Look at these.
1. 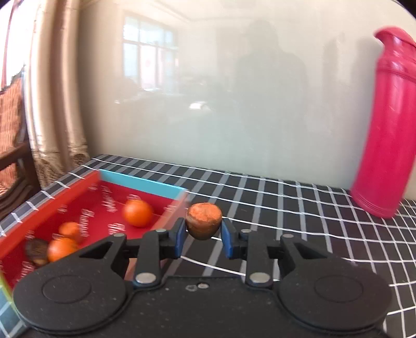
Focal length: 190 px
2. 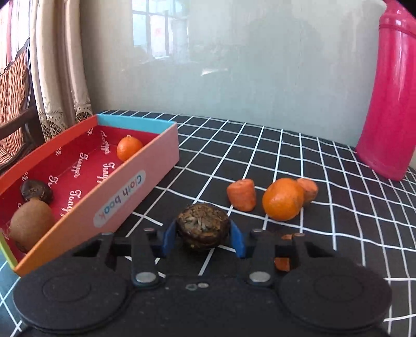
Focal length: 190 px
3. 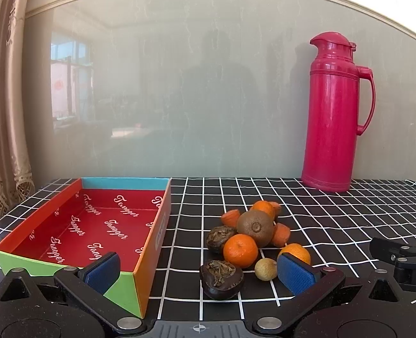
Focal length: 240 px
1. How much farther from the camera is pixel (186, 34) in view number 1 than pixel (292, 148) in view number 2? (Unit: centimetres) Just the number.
4.7
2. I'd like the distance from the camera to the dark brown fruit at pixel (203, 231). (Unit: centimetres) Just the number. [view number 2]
12.3
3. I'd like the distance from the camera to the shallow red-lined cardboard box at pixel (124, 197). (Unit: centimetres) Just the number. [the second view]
16.8
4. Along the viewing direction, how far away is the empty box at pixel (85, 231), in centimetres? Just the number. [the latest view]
30.1
